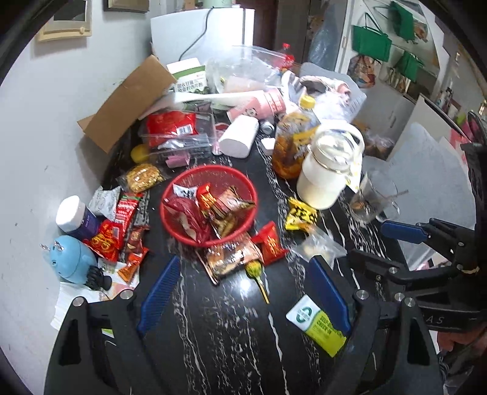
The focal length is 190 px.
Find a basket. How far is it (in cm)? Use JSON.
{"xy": [222, 177], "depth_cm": 39.7}
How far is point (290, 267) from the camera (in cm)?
32.2
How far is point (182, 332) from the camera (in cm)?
24.6
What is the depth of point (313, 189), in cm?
34.8
